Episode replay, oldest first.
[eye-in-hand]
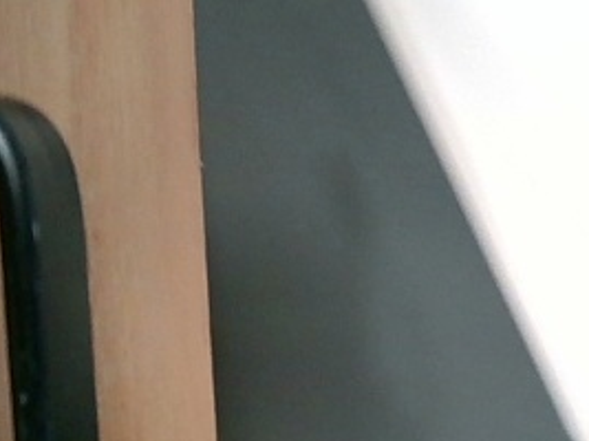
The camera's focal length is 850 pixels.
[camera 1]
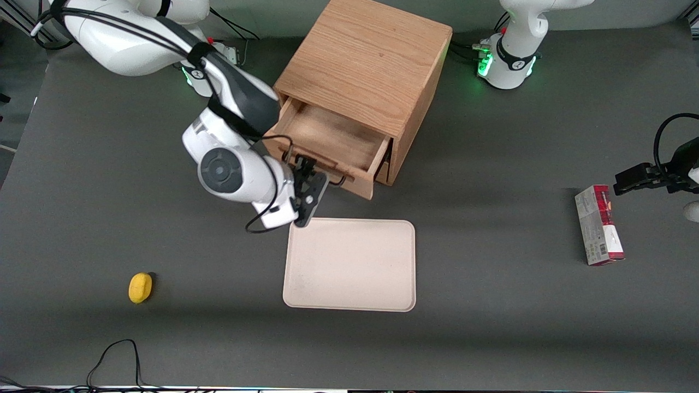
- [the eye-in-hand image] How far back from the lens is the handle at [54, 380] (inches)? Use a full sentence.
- The distance between the lens and the handle at [54, 380] is 4.8 in.
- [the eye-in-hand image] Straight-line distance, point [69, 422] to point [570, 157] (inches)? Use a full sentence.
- The straight-line distance between point [69, 422] and point [570, 157] is 11.1 in.
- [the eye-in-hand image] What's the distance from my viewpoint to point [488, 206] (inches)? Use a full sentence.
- The distance between the lens and point [488, 206] is 14.7 in.
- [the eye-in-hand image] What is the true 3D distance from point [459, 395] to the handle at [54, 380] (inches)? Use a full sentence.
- Between point [459, 395] and the handle at [54, 380], the distance is 11.4 in.
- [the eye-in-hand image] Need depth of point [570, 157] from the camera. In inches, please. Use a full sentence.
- The distance from the camera to point [570, 157] is 14.0 in.
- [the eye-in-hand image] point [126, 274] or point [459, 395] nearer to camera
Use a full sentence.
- Of point [126, 274] and point [459, 395], the lower depth value goes to point [126, 274].
